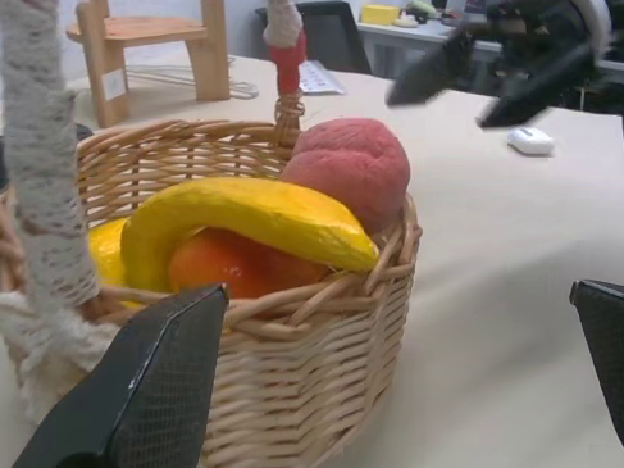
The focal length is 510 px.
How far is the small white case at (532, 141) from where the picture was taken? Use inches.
Approx. 22.4 inches.
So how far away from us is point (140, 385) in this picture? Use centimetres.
Approx. 6.3 centimetres.
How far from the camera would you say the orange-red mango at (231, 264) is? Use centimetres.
Approx. 21.1 centimetres.
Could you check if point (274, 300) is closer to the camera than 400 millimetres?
Yep.
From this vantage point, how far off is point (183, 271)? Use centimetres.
Approx. 21.9 centimetres.
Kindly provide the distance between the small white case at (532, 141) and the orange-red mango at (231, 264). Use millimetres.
Approx. 473 millimetres.
